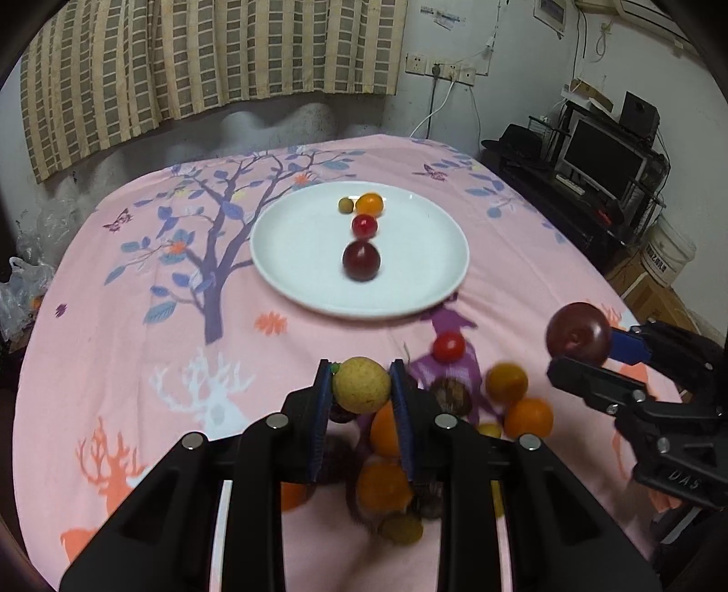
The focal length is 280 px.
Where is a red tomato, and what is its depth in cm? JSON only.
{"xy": [448, 348], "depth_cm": 23.9}
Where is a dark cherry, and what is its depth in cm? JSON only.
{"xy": [580, 331], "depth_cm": 10.0}
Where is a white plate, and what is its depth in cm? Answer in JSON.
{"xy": [299, 239], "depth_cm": 34.5}
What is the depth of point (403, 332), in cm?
26.8
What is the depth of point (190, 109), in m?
0.563
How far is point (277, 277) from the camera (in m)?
0.282
